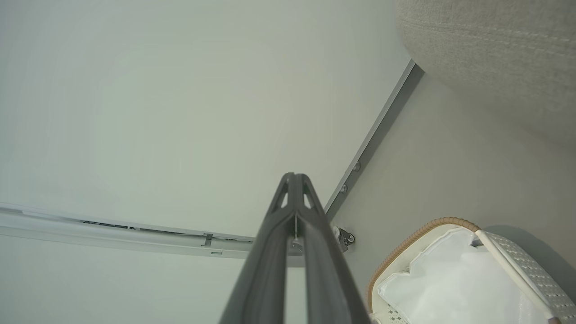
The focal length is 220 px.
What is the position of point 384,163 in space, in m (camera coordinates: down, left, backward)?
(0.005, -0.321, -0.730)

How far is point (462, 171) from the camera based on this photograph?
0.48 meters

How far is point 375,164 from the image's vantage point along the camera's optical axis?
76.7 centimetres

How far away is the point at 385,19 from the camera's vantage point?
53.8cm

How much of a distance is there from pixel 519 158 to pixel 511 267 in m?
0.25

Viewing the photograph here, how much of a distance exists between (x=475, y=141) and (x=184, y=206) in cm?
86.6

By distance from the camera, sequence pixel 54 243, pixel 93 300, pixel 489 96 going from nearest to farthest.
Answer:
pixel 489 96 → pixel 93 300 → pixel 54 243

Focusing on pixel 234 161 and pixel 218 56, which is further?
pixel 234 161

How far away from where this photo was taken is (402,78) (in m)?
0.63

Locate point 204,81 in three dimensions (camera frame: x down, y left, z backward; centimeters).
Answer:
(-20.8, 21.6, -56.6)

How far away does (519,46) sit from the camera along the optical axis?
0.498ft

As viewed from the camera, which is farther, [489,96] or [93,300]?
[93,300]

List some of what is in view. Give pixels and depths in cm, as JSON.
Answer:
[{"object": "seat", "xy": [495, 49], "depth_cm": 17.2}, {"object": "basket", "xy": [405, 245], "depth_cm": 41.7}]

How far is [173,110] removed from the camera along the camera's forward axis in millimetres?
592

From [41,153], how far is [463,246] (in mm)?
1031

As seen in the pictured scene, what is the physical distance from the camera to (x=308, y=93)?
62.0 cm

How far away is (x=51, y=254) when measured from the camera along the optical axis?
57.6cm
